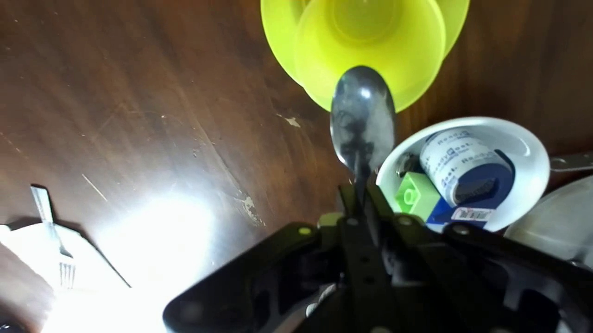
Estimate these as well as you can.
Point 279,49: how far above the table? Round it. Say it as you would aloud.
Four centimetres
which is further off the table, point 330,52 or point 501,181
Point 501,181
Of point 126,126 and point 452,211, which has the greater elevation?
Point 452,211
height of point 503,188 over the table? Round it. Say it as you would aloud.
Seven centimetres
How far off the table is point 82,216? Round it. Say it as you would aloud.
Zero centimetres
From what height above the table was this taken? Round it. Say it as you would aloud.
Twenty-seven centimetres
